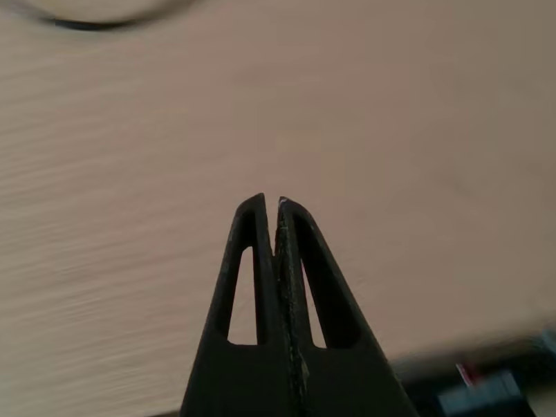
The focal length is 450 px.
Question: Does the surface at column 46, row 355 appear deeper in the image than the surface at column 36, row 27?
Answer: no

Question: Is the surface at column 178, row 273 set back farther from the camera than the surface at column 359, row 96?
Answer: no

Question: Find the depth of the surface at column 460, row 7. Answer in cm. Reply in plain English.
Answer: The photo places the surface at column 460, row 7 at a depth of 29.2 centimeters.

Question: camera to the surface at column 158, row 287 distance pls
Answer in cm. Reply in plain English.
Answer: The photo places the surface at column 158, row 287 at a depth of 21.7 centimeters.

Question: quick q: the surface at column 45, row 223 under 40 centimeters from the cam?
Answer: yes

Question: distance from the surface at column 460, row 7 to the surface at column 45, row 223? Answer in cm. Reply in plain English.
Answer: From the surface at column 460, row 7 to the surface at column 45, row 223 it is 27.7 centimeters.

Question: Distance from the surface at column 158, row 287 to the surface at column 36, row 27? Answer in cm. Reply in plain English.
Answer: The 3D distance between the surface at column 36, row 27 and the surface at column 158, row 287 comes to 18.1 centimeters.

